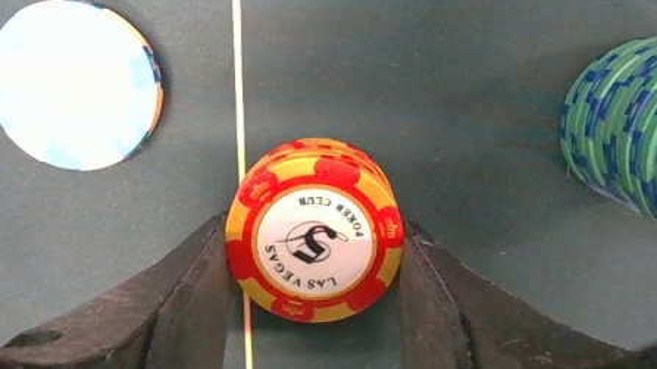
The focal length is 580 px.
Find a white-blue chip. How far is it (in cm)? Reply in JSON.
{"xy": [72, 72], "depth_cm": 13.3}
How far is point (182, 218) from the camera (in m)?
0.149
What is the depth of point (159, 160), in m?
0.145
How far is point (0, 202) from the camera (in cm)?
14.9
